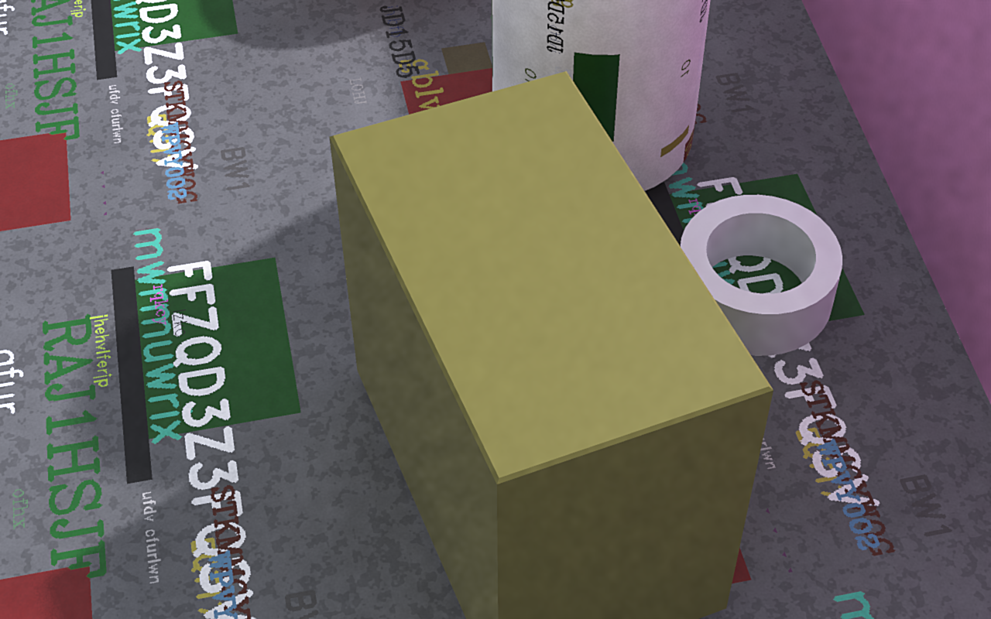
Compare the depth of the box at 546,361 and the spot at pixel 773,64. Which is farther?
the spot at pixel 773,64
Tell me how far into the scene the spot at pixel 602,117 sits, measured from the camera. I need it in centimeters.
46.4 centimeters
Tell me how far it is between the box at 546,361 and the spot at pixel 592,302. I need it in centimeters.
2.0 centimeters
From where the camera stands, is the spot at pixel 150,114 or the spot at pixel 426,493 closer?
the spot at pixel 426,493
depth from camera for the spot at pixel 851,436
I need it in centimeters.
43.9 centimeters
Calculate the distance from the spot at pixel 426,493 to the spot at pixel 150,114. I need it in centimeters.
19.3 centimeters
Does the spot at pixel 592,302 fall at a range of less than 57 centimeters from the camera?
yes
